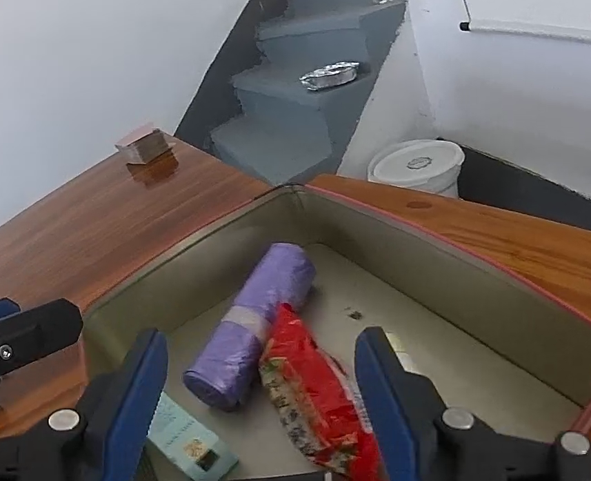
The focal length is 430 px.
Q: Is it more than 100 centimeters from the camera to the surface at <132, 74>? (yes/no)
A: Yes.
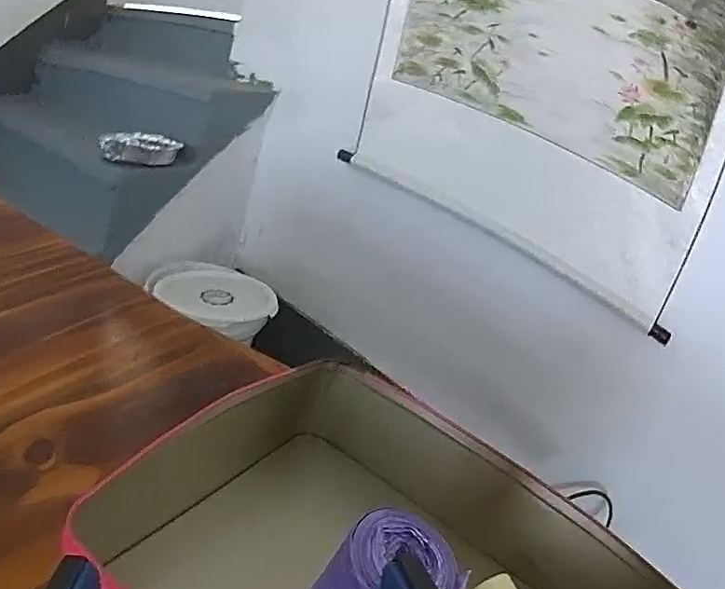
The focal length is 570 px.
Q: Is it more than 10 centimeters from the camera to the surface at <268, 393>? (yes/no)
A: Yes.
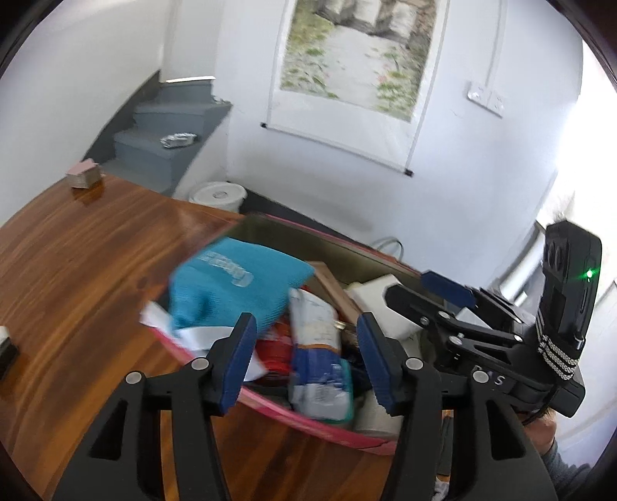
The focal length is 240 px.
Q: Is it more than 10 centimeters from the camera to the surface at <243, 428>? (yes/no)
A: Yes.
